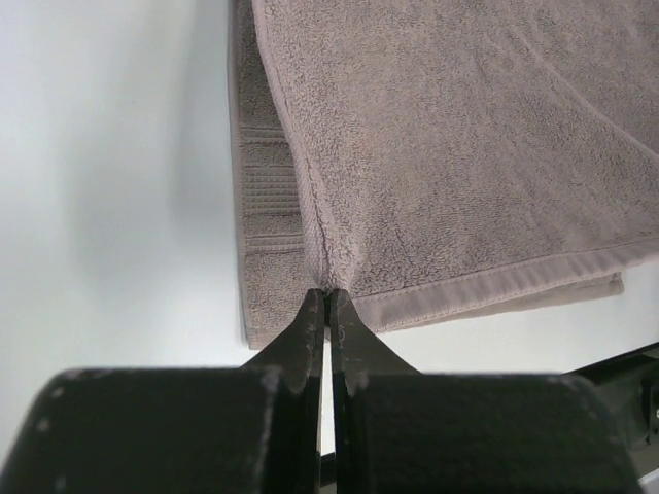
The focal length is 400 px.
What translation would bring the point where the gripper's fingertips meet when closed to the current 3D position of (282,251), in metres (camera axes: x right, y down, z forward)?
(-0.026, -0.014, 0.090)

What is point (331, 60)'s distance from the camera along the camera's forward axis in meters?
0.22

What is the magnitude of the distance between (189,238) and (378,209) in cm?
10.5

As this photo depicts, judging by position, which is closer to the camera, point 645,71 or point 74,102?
point 74,102

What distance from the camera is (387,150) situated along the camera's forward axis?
0.23 metres

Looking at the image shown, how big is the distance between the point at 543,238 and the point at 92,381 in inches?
11.05

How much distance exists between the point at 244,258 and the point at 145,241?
0.05 meters

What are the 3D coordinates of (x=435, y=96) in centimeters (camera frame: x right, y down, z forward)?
(6.8, -9.5, 25.0)

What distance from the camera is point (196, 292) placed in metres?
0.22

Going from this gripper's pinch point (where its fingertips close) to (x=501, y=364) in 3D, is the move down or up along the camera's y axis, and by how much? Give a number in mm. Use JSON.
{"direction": "down", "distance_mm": 83}

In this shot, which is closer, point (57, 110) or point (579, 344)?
point (57, 110)

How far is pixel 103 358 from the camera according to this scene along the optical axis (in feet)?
0.69

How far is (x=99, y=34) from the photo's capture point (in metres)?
0.20

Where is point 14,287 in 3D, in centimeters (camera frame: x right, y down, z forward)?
(-15.5, 2.1, 19.1)

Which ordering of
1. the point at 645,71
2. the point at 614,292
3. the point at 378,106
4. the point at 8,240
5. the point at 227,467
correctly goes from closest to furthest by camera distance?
1. the point at 227,467
2. the point at 8,240
3. the point at 378,106
4. the point at 645,71
5. the point at 614,292

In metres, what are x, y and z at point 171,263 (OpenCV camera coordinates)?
(-0.087, 0.011, 0.217)

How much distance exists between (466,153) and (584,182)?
0.10 m

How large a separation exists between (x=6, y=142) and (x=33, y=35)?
53 mm

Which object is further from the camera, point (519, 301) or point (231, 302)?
point (519, 301)

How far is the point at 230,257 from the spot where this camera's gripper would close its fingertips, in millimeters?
98

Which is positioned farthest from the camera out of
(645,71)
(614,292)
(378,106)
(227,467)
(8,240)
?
(614,292)

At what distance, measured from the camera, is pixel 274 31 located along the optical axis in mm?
205

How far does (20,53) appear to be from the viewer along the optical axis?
18.4 centimetres

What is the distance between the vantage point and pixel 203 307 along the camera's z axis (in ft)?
0.74

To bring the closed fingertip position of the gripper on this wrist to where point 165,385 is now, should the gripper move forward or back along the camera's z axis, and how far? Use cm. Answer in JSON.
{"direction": "back", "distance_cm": 11.9}

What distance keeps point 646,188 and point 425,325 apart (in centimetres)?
19.8

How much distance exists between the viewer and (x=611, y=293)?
36.8cm
